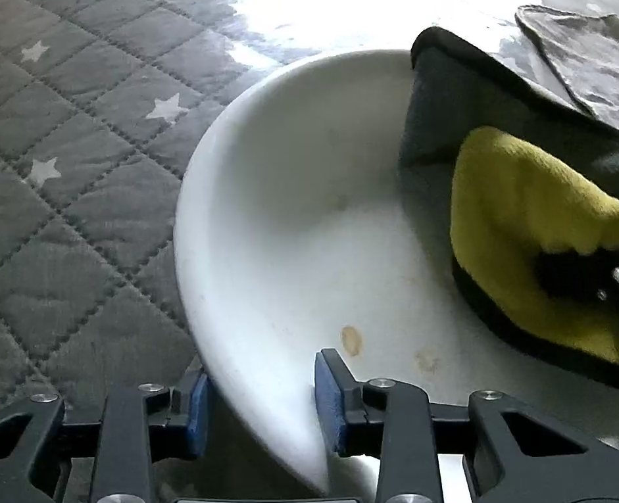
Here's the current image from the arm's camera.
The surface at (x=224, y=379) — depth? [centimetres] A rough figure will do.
12 centimetres
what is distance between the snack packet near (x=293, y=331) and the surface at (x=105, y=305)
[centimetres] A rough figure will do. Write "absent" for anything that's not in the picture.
absent
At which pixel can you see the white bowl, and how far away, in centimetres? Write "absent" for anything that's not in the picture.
(x=299, y=221), 18 centimetres
